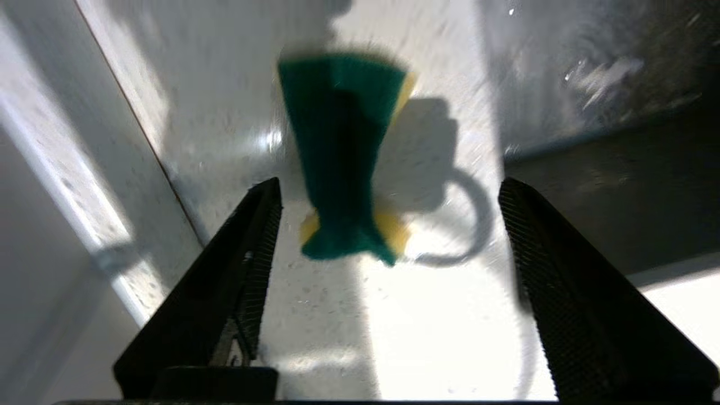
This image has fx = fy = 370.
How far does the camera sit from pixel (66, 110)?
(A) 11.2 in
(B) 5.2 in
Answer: (B) 5.2 in
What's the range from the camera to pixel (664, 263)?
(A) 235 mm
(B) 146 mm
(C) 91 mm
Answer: (A) 235 mm
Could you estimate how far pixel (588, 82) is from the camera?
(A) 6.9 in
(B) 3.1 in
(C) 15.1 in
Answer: (C) 15.1 in
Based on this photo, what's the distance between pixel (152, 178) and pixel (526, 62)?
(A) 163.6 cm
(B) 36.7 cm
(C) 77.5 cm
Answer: (B) 36.7 cm
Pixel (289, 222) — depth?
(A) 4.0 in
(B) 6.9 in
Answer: (B) 6.9 in
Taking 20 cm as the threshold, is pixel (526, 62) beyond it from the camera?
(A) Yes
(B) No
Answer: (A) Yes
